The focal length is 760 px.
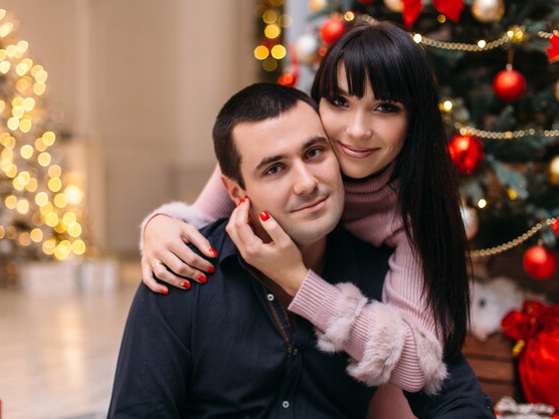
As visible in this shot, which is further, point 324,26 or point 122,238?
point 122,238

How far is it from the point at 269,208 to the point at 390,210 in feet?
1.10

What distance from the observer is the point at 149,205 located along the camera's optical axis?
789cm

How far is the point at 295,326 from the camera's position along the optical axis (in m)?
1.59

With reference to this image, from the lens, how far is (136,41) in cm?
761

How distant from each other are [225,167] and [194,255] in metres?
0.21

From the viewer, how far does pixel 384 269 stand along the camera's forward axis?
1767 millimetres

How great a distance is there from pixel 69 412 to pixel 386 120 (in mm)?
1627

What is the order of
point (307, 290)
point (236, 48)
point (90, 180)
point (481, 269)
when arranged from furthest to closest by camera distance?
point (236, 48), point (90, 180), point (481, 269), point (307, 290)

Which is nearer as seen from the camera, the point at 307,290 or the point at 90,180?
the point at 307,290

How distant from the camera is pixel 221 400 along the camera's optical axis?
1545 mm

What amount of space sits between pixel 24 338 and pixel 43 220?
174cm

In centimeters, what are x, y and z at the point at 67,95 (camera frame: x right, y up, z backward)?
(-189, 101, -679)

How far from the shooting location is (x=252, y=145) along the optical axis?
1528mm

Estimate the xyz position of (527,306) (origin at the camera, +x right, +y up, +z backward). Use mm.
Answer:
(866, -341, -2630)

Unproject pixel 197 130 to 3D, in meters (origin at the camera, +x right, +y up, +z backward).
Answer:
(-0.85, 0.82, -7.87)

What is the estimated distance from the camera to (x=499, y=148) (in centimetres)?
258

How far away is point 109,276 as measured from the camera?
18.0 feet

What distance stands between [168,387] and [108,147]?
6166 mm

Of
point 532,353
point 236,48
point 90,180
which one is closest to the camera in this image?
point 532,353

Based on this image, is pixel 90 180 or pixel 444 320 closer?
pixel 444 320

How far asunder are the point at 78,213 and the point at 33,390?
111 inches

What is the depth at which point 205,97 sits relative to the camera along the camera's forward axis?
778 cm
